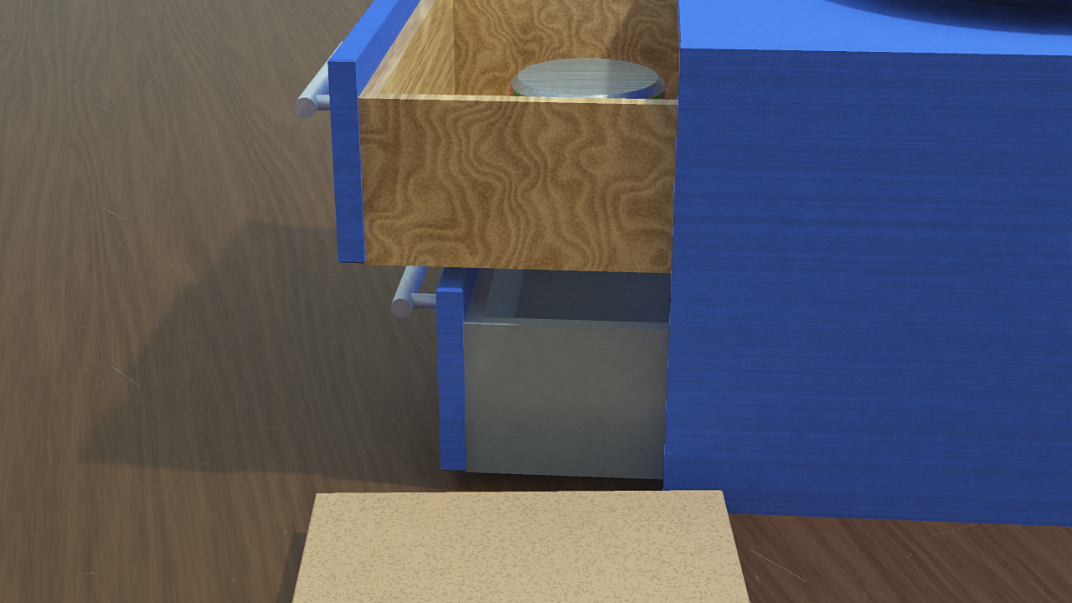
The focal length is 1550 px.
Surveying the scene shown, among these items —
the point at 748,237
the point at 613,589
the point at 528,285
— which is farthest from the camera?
the point at 528,285

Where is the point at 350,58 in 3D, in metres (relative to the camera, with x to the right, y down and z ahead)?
(-0.079, -0.104, 0.665)

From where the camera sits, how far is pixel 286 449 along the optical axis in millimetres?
778

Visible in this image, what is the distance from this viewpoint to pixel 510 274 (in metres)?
0.862

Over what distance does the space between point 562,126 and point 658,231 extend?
0.210ft

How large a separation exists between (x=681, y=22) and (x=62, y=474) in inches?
14.43

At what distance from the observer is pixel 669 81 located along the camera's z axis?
933 mm

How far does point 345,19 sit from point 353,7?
55 mm

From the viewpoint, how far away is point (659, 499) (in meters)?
0.691

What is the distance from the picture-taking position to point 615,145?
671 millimetres

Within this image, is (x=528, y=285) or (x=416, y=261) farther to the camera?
(x=528, y=285)

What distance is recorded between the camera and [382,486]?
2.445 ft

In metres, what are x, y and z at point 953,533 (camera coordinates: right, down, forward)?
(0.190, 0.105, 0.707)

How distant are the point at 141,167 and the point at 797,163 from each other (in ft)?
2.208

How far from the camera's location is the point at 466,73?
3.084 ft

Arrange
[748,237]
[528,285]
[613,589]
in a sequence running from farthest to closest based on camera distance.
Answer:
[528,285] > [748,237] > [613,589]

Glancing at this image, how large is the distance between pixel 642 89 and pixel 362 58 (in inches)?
7.93

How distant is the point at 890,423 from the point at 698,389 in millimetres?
87

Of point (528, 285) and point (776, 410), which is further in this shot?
point (528, 285)

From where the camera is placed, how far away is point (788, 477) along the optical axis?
28.06 inches

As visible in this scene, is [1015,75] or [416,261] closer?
[1015,75]

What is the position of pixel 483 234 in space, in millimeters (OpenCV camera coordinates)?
(-23, -30, 692)

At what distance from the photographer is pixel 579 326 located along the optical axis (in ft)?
2.321
